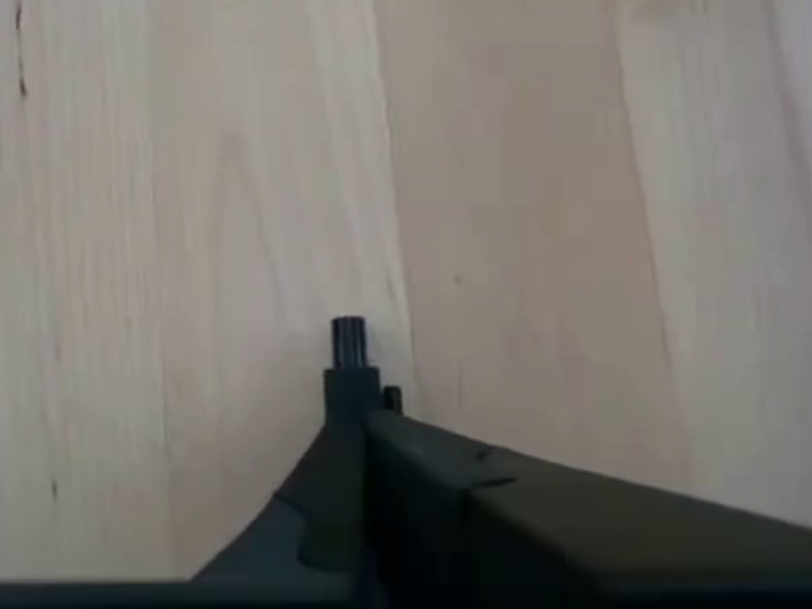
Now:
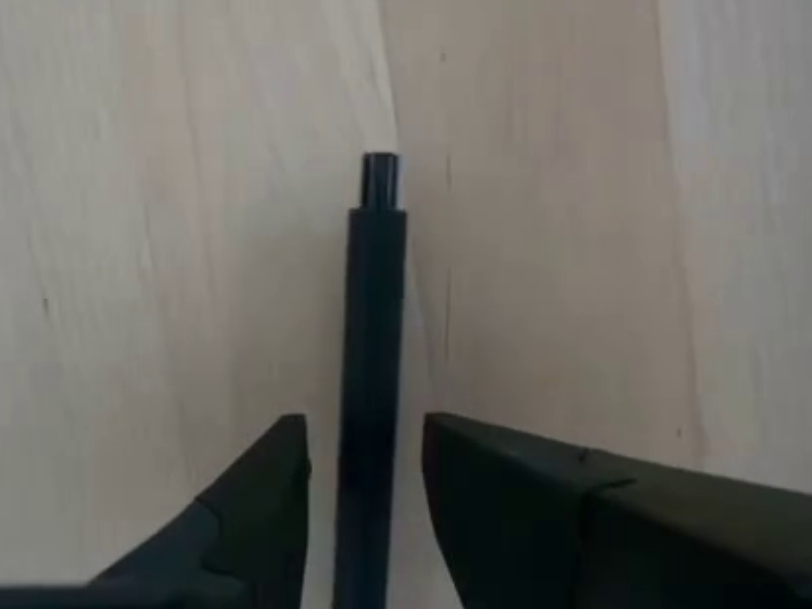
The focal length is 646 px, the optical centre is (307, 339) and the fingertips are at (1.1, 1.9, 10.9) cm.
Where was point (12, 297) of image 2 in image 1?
[18, 442]
